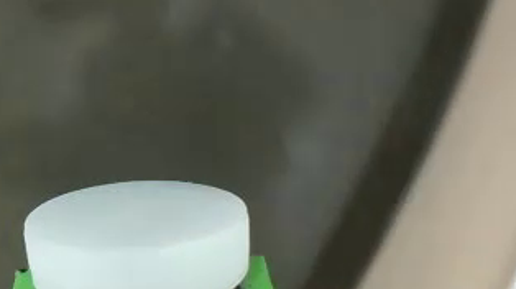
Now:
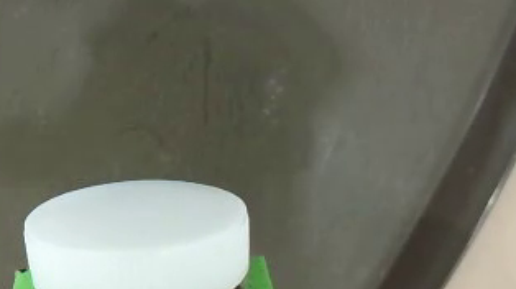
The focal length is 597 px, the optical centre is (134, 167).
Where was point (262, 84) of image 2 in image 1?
[212, 37]
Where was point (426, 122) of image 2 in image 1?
[366, 70]
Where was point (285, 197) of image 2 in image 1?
[238, 141]
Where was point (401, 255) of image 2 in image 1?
[352, 196]
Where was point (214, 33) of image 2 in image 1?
out of view
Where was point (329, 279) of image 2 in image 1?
[284, 221]
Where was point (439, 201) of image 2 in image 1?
[384, 143]
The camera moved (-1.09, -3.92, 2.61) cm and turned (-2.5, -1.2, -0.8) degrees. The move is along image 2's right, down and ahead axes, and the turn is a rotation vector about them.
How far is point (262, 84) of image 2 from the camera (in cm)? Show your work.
Same point in image 1: (212, 37)
Lens distortion: small
With the camera's turn undone = (212, 37) rotated by (2.5, 1.2, 0.8) degrees = (228, 10)
Parallax in y = 10 − 84 = -74 px
Pixels from centre = 10 − 167 = -157 px
Depth = (focal length × move down − pixels from centre × move ahead) ÷ parallax = (597 × (-3.92) − (-157) × 2.61) ÷ (-74) = (-2340.24 − (-409.77)) ÷ (-74) = -1930.47 ÷ (-74) = 26.1 cm
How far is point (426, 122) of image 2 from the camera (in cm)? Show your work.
Same point in image 1: (366, 70)
Lens distortion: too large to triangulate
Depth by eye ≈ 25.3 cm
